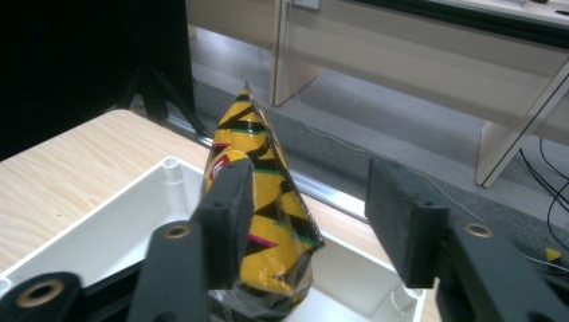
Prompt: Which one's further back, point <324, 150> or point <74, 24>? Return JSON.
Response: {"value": "point <324, 150>"}

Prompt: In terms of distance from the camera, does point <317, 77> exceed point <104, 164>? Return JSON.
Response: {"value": true}

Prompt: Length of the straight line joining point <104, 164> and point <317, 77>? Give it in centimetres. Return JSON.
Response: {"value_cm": 191}

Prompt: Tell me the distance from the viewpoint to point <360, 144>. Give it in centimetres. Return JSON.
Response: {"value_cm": 161}

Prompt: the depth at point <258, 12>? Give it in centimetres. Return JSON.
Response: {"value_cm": 152}

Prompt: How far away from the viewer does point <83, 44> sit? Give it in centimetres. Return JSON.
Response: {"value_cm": 112}

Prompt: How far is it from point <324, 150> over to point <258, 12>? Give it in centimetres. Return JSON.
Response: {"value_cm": 80}

